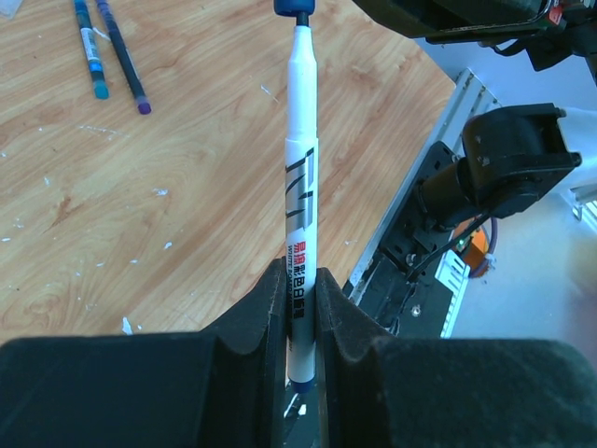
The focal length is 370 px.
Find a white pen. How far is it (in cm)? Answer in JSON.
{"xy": [301, 142], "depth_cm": 10.2}
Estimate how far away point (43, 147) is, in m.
0.251
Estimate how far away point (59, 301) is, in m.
0.226
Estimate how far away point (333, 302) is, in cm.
10.1
